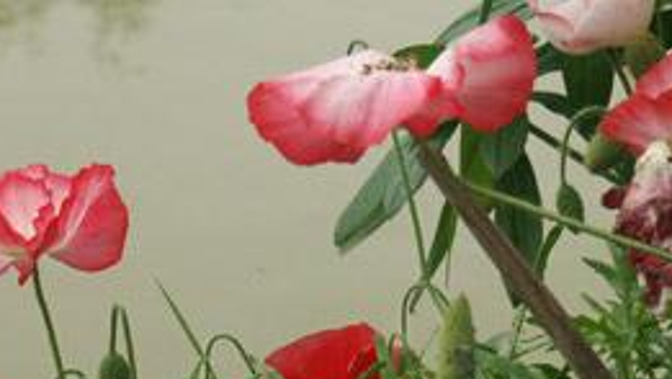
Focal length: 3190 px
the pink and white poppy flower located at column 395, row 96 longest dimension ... 103mm.
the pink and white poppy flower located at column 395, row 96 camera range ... 1115mm.
